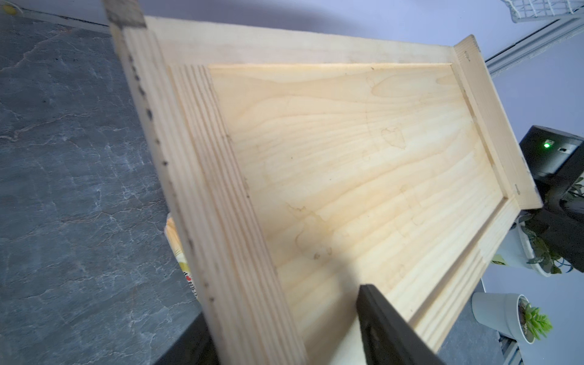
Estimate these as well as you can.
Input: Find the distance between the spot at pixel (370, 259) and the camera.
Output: approx. 10.1 centimetres
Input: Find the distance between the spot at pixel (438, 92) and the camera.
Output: approx. 18.5 centimetres
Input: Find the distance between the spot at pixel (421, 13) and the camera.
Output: approx. 37.3 centimetres
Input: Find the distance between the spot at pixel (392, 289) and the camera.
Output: approx. 10.4 centimetres
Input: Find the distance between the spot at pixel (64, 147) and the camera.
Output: approx. 21.6 centimetres
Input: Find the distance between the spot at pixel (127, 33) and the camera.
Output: approx. 6.1 centimetres
